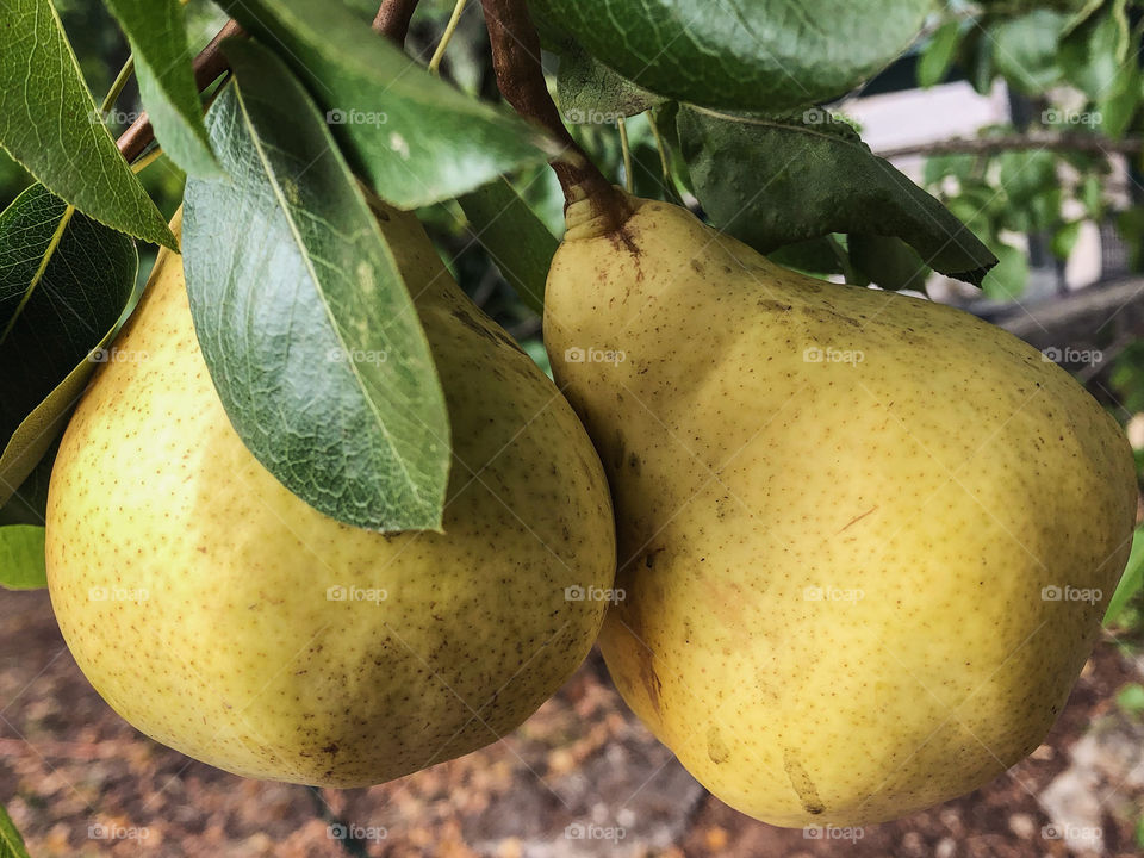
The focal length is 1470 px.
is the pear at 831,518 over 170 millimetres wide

No.

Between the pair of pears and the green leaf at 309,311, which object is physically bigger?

pair of pears

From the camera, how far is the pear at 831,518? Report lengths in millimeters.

214

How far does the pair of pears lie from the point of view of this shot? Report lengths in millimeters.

220

